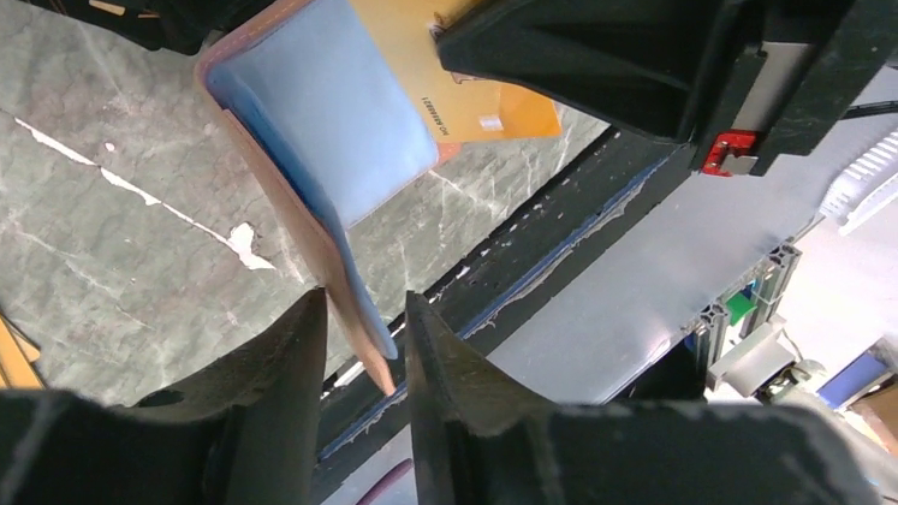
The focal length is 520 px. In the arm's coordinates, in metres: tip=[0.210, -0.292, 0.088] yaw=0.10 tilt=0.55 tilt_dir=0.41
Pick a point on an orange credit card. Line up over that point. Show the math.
Orange credit card: pixel (468, 81)
Spot straight below the gripper: (269, 166)
Gap right in the image ≈ 0.069 m
Gap up in the image ≈ 0.031 m
Image right, in the arm's axes = (cos(yaw), sin(yaw)) = (cos(0.10), sin(0.10)) = (0.995, 0.100)
Image up, in the arm's axes = (-sin(yaw), cos(yaw)) = (-0.100, 0.995)
Move = gap right × image right + gap up × image up = 0.069 × (0.995, 0.100) + 0.031 × (-0.100, 0.995) = (0.066, 0.038) m
New position = tip + move = (0.210, -0.292) + (0.066, 0.038) = (0.276, -0.254) m
Length of the move = √(0.066² + 0.038²) = 0.076 m
Already lined up (within 0.02 m)? 0.076 ≥ 0.02, so no
